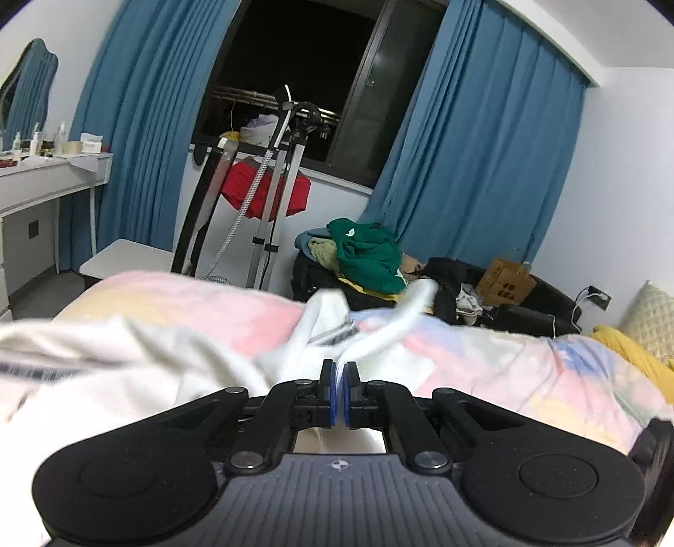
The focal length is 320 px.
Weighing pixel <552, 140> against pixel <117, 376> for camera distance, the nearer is pixel <117, 376>.
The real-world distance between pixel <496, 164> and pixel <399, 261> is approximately 0.9 metres.
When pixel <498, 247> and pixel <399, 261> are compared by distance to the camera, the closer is pixel <399, 261>.
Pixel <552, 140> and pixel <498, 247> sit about 0.9 metres from each other.
